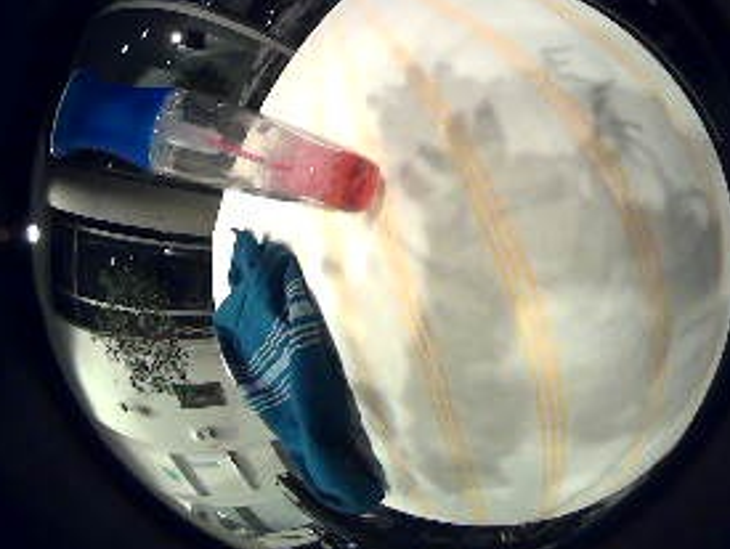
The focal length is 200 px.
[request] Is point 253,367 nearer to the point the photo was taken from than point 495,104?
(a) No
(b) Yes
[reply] a
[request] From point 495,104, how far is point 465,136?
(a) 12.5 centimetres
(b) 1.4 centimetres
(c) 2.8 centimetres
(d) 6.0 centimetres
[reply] c
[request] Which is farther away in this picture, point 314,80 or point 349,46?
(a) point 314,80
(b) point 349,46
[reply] a
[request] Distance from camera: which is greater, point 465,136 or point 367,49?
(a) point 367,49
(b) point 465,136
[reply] a
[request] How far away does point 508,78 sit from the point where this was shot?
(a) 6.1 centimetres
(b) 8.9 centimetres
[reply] a
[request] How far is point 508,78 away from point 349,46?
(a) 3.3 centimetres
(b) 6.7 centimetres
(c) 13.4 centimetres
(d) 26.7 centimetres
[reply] d
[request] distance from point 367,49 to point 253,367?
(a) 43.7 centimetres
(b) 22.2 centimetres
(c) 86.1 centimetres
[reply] a
